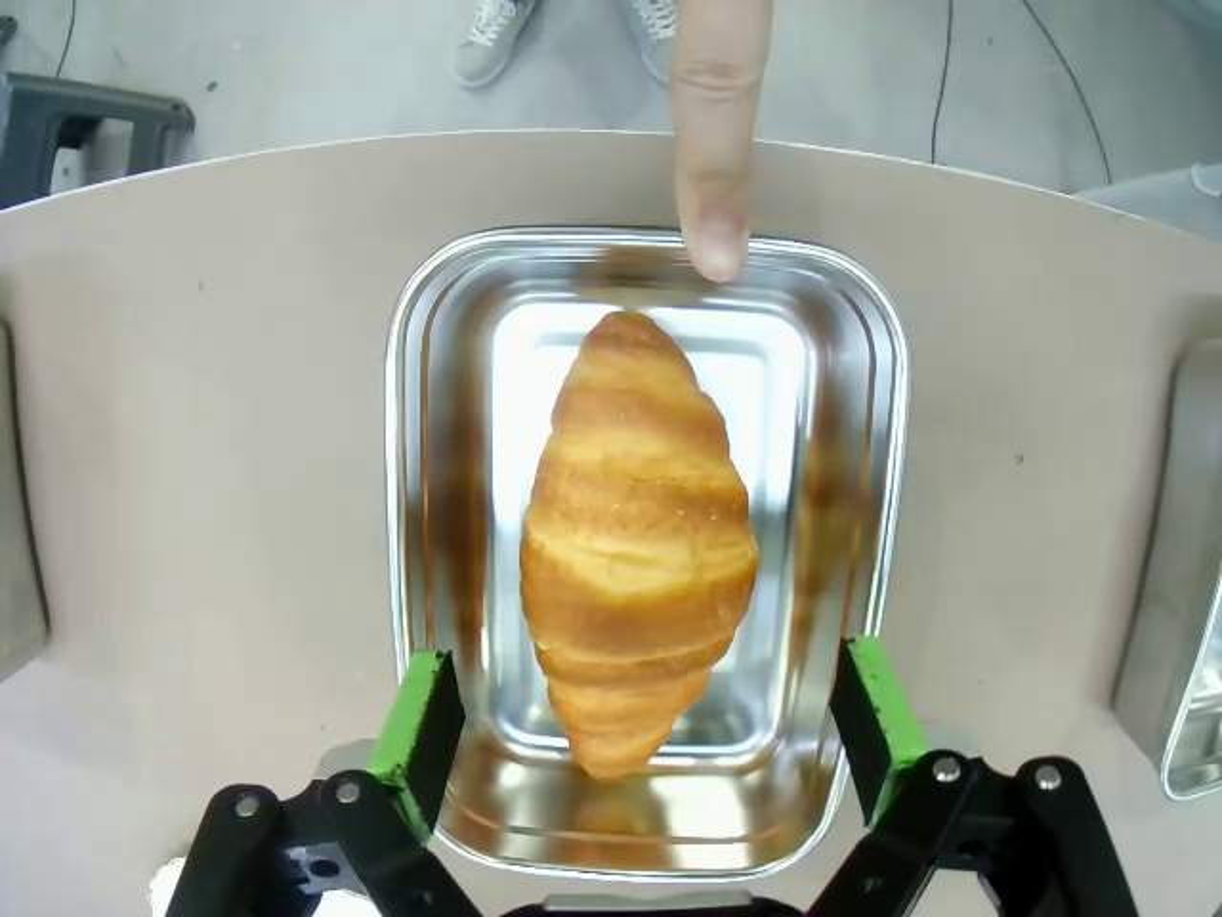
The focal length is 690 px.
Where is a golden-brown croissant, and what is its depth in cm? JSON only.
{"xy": [634, 537], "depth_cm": 17.9}
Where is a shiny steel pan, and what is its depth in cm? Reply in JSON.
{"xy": [443, 365], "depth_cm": 18.4}
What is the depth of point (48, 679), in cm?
25.6
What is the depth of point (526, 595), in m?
0.193
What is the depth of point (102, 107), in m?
0.857
